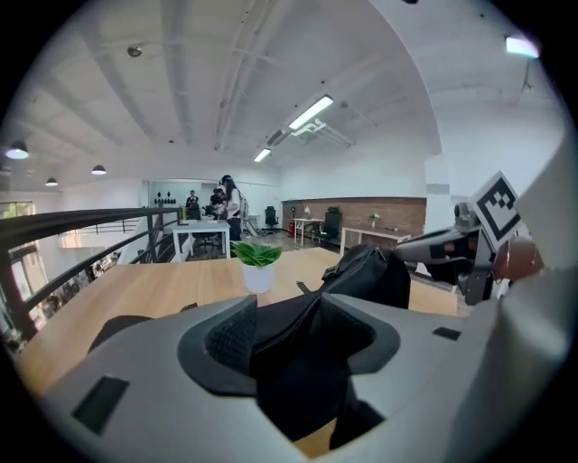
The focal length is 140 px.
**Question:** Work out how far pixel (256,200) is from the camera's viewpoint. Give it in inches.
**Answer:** 234.4 inches

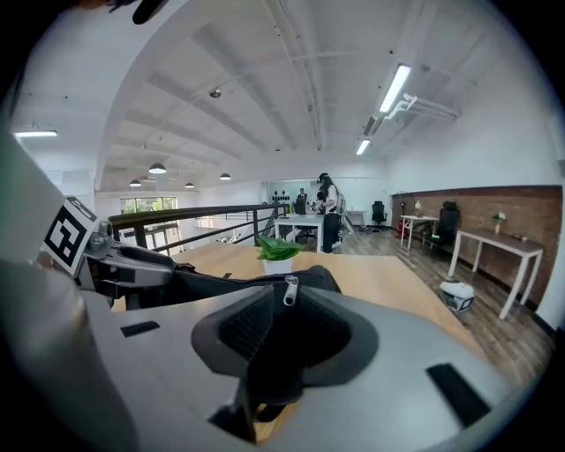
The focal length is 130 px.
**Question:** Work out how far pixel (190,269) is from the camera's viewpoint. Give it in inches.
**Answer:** 11.4 inches

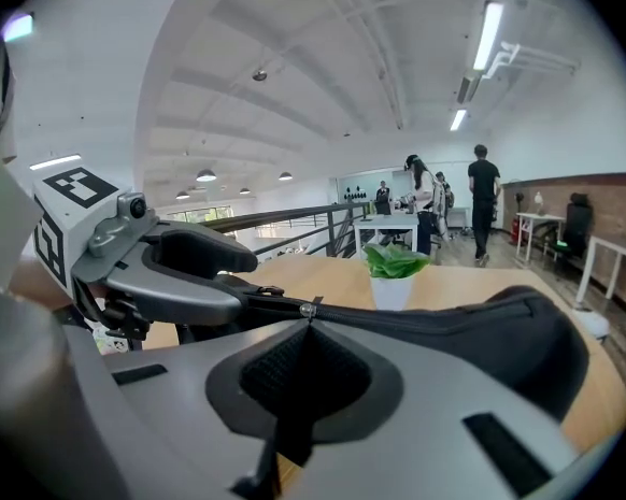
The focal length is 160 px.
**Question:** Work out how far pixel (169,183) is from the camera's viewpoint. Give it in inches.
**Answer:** 194.5 inches

